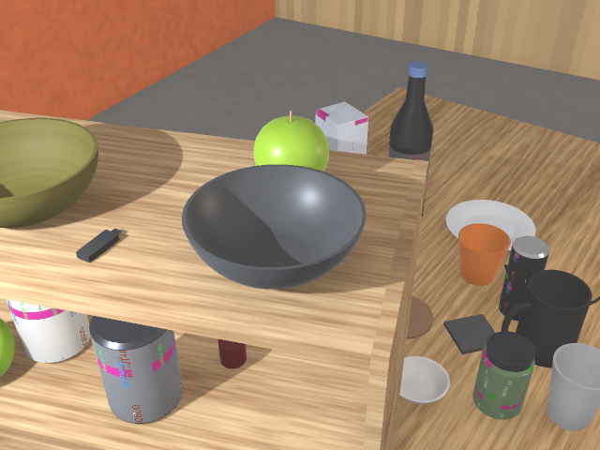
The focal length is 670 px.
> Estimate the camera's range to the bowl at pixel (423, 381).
95.0 cm.
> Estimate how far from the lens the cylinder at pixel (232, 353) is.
69.5 cm.
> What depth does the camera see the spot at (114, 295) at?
51.8 cm.
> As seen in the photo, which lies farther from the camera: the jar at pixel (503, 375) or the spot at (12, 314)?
The jar at pixel (503, 375).
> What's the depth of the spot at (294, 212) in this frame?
58.3 cm.
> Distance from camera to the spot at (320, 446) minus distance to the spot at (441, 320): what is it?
-42.7 cm.
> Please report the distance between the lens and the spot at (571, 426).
87.9 cm.
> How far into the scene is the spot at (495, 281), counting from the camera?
113.0 cm.
